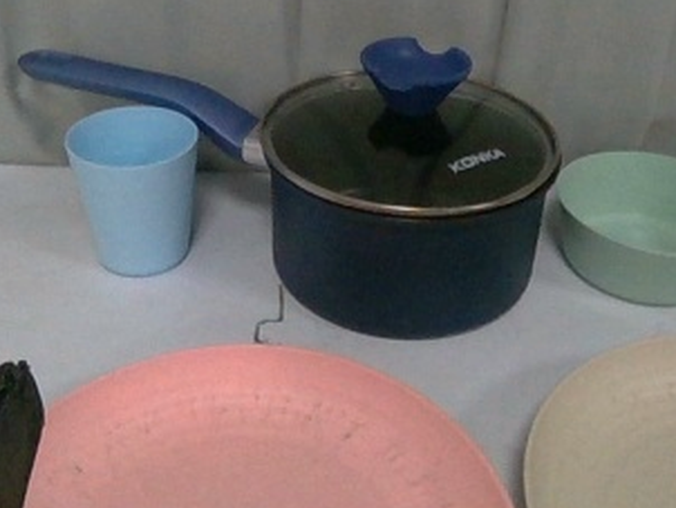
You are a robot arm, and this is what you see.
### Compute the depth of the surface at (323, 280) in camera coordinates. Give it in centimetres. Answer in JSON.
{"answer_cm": 50.1}

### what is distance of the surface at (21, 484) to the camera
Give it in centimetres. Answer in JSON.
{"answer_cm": 9.7}

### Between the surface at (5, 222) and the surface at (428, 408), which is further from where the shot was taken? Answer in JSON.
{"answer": "surface at (5, 222)"}

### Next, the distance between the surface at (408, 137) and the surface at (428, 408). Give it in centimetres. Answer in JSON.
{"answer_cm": 15.9}

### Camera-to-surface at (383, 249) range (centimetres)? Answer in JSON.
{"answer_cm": 46.7}

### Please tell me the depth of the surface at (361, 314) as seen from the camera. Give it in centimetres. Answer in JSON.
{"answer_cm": 50.1}

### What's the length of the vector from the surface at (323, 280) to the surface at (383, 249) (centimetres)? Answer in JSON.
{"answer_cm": 4.9}

